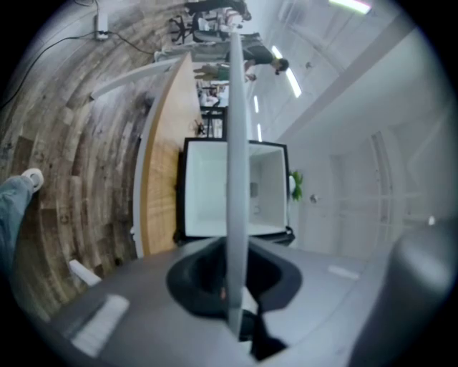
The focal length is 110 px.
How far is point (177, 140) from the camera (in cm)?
39.8
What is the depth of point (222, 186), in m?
0.611
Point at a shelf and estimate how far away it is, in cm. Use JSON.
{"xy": [237, 179], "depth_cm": 7.2}
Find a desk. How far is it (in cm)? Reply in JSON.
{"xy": [159, 179], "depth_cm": 27.6}
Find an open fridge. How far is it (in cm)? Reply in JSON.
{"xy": [207, 193], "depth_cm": 59.8}
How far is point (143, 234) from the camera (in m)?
0.211
